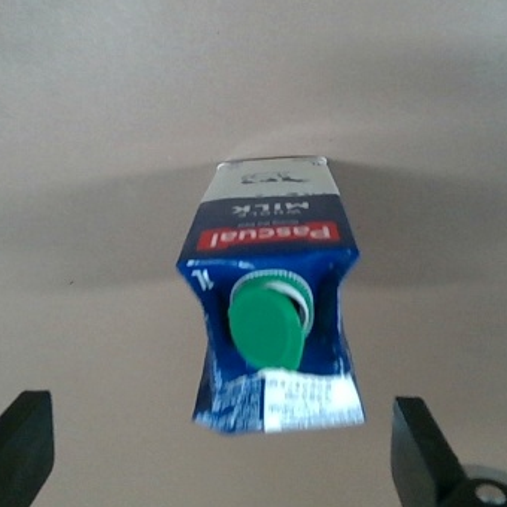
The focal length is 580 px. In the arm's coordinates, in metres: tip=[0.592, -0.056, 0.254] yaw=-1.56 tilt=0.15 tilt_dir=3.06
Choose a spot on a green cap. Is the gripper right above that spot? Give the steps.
Green cap: at (273, 306)
Going straight down, the gripper lands at: (233, 344)
Error right in the picture ≈ 0.015 m
Error up in the picture ≈ 0.016 m
Picture right, in the arm's axes = (cos(yaw), sin(yaw)) = (cos(-1.56), sin(-1.56)) = (0.011, -1.000)
Picture up, in the arm's axes = (-sin(yaw), cos(yaw)) = (1.000, 0.011)
Move = error right × picture right + error up × picture up = 0.015 × (0.011, -1.000) + 0.016 × (1.000, 0.011) = (0.016, -0.015) m
New position = tip + move = (0.592, -0.056) + (0.016, -0.015) = (0.608, -0.071) m
Length of the move = √(0.016² + (-0.015)²) = 0.022 m
Lined up (within 0.02 m)? 0.022 ≥ 0.02, so no
